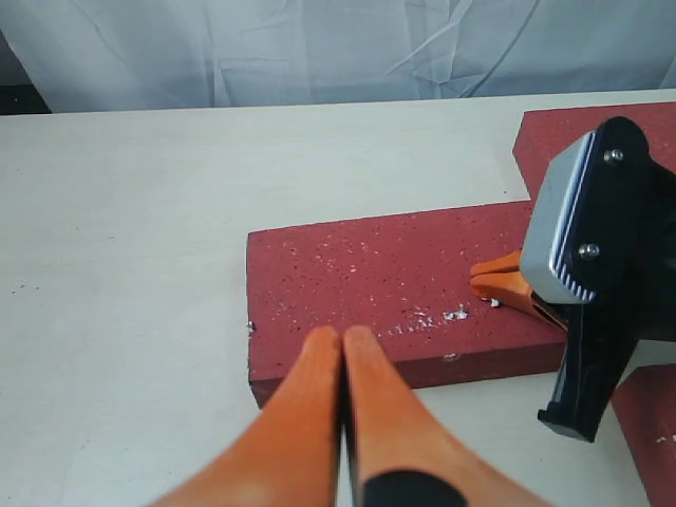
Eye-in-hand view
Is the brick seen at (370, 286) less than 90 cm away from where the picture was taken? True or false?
True.
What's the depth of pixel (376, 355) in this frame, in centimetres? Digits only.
10.1
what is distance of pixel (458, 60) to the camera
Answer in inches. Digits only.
23.1
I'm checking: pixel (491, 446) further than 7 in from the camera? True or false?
True.
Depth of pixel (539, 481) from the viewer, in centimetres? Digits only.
33.0
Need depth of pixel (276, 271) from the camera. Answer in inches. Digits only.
14.7
